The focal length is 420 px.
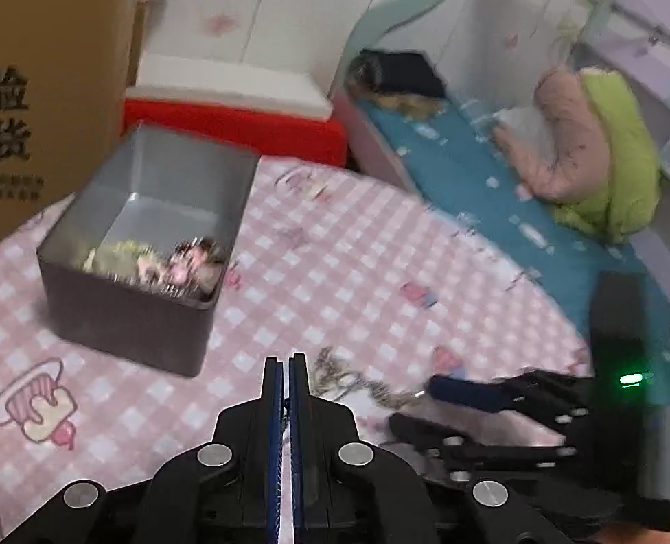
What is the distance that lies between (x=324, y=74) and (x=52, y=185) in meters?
1.135

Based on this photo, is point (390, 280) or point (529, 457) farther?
point (390, 280)

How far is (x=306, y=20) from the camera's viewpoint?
1.356 m

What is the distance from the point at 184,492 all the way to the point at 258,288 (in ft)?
0.753

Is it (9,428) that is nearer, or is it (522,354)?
(9,428)

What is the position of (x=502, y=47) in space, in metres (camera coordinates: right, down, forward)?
(0.791, -1.007, 1.634)

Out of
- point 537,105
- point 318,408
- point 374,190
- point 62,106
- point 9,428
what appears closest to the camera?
point 318,408

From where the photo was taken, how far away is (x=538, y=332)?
379 mm

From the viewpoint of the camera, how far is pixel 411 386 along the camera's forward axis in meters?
0.281

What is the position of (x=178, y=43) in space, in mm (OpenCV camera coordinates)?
(-532, -814, 1268)

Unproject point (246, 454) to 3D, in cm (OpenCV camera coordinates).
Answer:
(-1.8, 3.9, 8.2)

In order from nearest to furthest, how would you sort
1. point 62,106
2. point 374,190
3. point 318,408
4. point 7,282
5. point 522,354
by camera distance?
point 318,408 < point 7,282 < point 522,354 < point 374,190 < point 62,106

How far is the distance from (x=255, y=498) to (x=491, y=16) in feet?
6.435

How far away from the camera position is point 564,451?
175 mm

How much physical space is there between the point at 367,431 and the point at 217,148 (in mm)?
212

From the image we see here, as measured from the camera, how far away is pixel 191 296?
0.825ft

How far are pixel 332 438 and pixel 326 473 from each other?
0.012 m

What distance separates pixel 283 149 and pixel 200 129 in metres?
0.282

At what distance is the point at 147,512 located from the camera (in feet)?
0.194

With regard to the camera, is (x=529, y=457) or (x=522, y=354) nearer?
(x=529, y=457)

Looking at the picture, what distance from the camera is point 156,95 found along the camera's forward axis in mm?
1097

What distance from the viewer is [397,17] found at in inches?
55.52

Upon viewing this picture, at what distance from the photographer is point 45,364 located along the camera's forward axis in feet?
0.632
